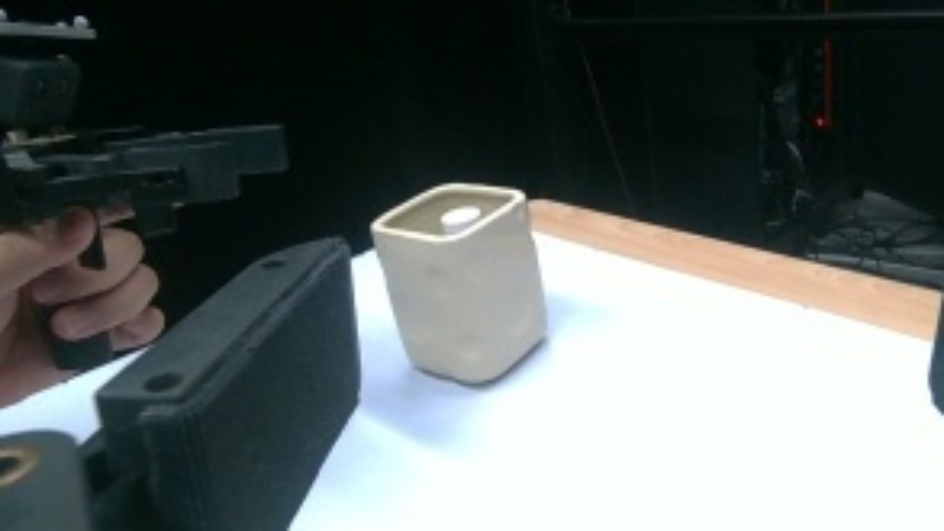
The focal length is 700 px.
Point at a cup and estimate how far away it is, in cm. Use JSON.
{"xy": [465, 284], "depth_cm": 41.6}
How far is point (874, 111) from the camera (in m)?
2.046
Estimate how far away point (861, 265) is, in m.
1.933
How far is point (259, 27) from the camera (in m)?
1.195
